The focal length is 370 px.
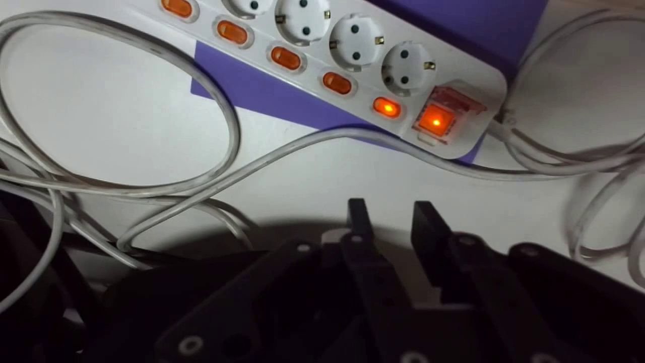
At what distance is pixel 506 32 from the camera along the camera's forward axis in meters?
0.291

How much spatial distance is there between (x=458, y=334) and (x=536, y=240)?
0.332 meters

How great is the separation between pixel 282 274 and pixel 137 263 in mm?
334

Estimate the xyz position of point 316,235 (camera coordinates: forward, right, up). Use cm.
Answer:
(37.3, -0.8, -5.3)

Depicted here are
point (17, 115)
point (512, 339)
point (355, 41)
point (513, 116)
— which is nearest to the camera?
point (512, 339)

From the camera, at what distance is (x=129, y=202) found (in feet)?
1.188

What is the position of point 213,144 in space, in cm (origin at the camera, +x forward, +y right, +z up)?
(33.9, -10.2, 3.5)

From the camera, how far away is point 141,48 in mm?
294

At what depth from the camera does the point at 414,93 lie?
27.9 centimetres

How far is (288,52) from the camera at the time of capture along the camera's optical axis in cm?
26.8

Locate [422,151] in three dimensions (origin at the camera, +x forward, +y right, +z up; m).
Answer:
(0.314, 0.083, 0.027)

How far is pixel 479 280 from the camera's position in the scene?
0.098 metres

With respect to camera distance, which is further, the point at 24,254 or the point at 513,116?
the point at 24,254

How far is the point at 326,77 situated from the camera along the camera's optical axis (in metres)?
0.274

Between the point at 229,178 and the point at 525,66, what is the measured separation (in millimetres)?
271

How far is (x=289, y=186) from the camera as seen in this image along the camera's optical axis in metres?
0.353

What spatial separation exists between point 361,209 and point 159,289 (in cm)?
27.1

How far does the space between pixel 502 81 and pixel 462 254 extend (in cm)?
19.7

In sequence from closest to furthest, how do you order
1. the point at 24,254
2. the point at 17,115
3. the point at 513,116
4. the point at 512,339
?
1. the point at 512,339
2. the point at 513,116
3. the point at 17,115
4. the point at 24,254

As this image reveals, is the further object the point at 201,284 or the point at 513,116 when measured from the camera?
the point at 201,284

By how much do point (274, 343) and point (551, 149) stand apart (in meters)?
0.321

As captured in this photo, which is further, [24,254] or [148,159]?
[24,254]

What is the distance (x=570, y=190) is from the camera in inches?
13.50
